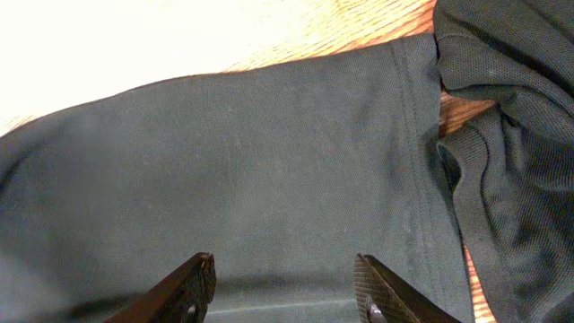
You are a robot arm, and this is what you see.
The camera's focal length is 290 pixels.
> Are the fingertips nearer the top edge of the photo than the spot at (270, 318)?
Yes.
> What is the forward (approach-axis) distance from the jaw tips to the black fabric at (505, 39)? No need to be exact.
8 cm.
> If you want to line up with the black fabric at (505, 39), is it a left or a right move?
Right.
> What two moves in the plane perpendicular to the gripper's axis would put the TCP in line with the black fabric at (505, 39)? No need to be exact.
Right: 10 cm, up: 7 cm.
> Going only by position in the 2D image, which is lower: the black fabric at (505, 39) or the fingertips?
The fingertips.
